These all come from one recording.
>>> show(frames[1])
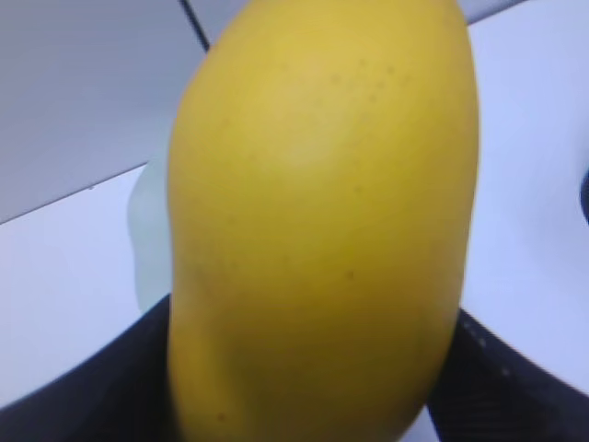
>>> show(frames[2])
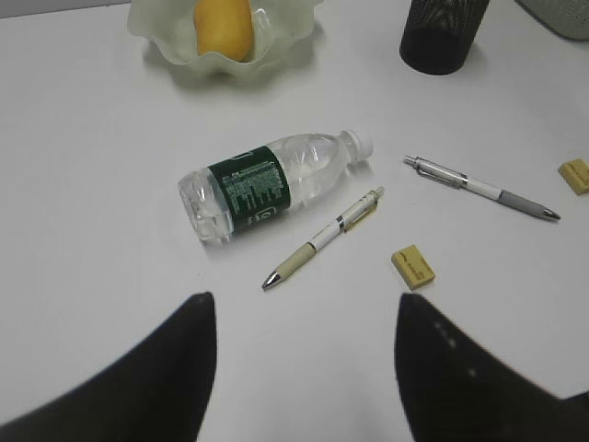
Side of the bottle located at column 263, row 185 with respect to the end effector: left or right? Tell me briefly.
Left, judging by the image.

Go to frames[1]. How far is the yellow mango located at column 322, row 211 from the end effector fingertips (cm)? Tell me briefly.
6.6cm, roughly.

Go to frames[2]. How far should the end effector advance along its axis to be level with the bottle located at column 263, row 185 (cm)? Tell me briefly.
Roughly 24.8cm ahead of the tips.

